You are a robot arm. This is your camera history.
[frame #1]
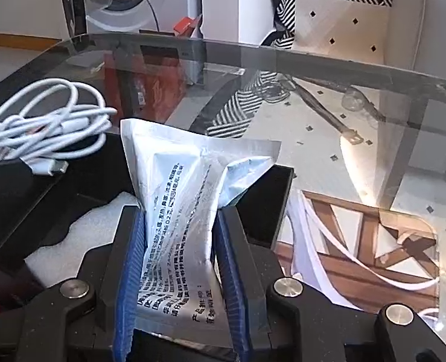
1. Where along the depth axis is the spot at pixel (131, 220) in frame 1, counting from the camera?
11.1 cm
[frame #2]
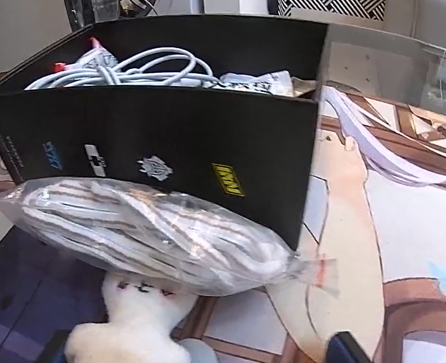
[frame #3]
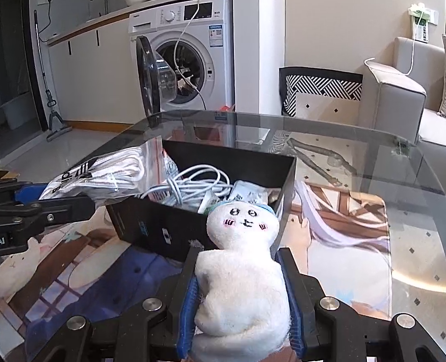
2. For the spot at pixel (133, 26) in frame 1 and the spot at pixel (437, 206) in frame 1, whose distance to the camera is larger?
The spot at pixel (133, 26) in frame 1
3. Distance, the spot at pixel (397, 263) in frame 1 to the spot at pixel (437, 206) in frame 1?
8.7 cm
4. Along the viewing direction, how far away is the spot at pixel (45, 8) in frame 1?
142.4 cm
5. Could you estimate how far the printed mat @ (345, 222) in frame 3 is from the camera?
28.1 cm
